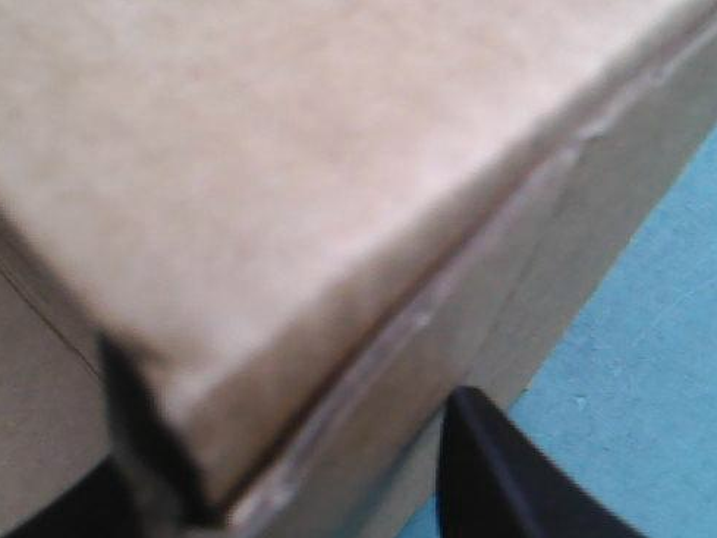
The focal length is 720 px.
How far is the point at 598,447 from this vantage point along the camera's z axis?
0.763ft

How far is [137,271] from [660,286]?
227 mm

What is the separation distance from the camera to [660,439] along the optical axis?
233 millimetres

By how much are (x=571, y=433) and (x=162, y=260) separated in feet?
0.649

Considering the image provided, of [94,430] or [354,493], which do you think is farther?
[94,430]

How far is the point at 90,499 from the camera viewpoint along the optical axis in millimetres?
82

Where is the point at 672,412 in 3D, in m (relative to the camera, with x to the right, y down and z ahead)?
(0.098, 0.045, 0.237)

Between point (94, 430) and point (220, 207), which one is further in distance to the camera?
point (94, 430)

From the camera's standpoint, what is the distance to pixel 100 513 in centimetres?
7.9

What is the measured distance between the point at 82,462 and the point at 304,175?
19.6cm

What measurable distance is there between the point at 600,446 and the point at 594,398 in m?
0.015

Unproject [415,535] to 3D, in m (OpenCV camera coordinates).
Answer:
(0.017, 0.079, 0.220)

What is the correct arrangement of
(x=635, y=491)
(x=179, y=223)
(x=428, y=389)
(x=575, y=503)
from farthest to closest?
1. (x=635, y=491)
2. (x=428, y=389)
3. (x=575, y=503)
4. (x=179, y=223)

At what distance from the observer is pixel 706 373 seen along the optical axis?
0.793 ft

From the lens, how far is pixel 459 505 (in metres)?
0.106

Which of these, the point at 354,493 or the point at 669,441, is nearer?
the point at 354,493

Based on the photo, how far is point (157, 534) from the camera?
0.078m

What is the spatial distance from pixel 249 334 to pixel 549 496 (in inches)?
1.83

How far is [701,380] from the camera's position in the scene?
0.789 feet

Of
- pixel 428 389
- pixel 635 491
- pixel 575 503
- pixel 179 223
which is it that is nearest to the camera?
pixel 179 223

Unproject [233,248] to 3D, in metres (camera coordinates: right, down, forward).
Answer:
(-0.011, -0.002, 0.064)

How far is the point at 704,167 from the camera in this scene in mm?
272

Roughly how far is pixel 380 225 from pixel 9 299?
0.226m
